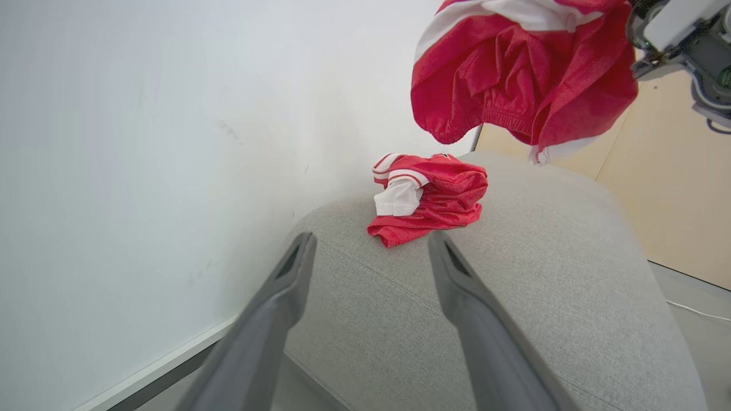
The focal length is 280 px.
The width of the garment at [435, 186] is 107 mm.
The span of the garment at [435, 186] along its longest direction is 151 mm.
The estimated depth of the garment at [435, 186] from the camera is 415 mm.
